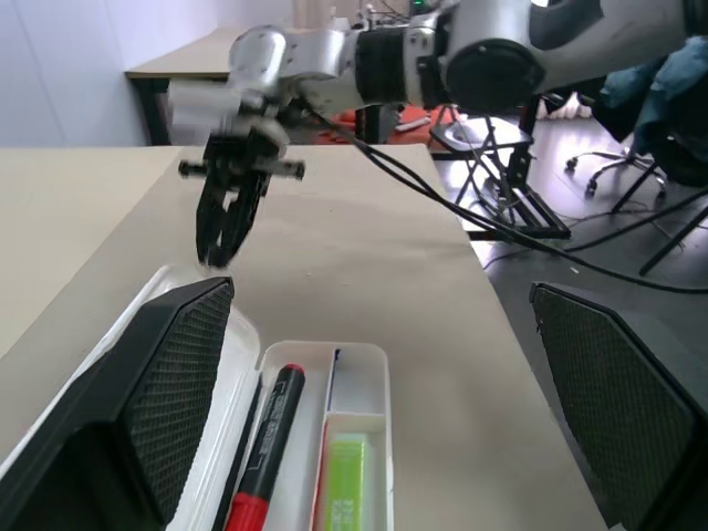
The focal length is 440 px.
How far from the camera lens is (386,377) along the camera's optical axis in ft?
0.946

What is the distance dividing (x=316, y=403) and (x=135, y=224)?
12.70 inches

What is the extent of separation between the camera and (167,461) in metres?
0.068

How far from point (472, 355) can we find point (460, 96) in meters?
0.186

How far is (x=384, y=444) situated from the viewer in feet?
0.819

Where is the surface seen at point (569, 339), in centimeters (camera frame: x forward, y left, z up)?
(8.7, -4.4, -1.4)

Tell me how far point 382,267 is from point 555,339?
31.4cm

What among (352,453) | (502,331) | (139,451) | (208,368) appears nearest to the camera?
(139,451)

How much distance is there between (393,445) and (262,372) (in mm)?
98

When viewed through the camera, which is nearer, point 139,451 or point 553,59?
point 139,451

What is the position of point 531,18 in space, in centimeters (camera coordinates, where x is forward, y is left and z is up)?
(28.0, -11.7, 16.4)

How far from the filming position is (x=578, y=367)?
83mm

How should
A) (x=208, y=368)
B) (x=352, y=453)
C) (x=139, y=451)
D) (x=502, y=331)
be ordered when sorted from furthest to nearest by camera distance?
(x=502, y=331) > (x=352, y=453) > (x=208, y=368) > (x=139, y=451)

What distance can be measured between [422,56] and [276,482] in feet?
0.942

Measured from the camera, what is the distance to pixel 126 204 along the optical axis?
51.8 centimetres

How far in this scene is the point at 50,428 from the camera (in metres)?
0.056

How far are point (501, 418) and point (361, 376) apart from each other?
0.305 feet

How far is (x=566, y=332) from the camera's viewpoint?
0.290 ft

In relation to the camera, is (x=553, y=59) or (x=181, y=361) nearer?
(x=181, y=361)

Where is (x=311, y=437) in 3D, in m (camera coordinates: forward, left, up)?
(0.257, 0.024, -0.100)

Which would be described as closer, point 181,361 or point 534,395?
point 181,361

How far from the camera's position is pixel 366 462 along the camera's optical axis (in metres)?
0.242

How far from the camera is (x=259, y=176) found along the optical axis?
1.075 feet
